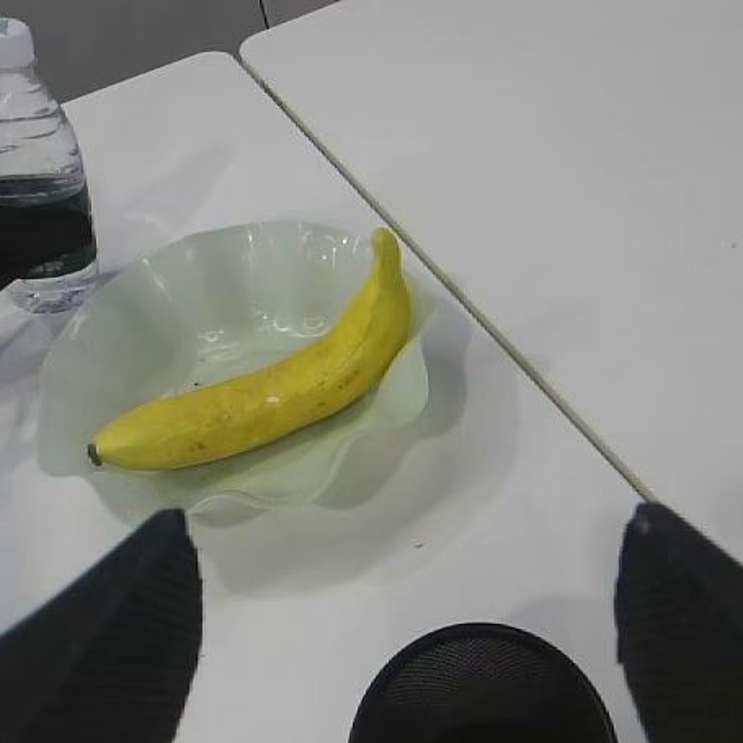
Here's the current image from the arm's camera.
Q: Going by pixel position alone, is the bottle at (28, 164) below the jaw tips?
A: No.
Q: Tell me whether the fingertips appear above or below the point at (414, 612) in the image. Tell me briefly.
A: In the image, the fingertips are above the point at (414, 612).
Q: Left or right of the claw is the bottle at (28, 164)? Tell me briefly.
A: The bottle at (28, 164)? left.
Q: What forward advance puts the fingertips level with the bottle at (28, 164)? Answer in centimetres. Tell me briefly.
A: About 37.9 cm along the axis.
